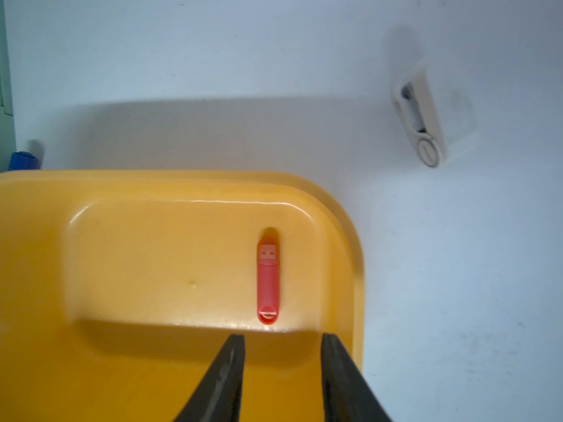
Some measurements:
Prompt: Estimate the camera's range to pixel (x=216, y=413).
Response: About 0.068 meters from the camera.

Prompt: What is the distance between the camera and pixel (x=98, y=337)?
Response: Roughly 0.205 meters.

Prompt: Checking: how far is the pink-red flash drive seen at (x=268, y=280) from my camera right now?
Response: Depth: 0.183 meters.

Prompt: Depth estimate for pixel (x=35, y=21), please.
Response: Its depth is about 0.191 meters.

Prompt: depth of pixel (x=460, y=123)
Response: Close to 0.151 meters.

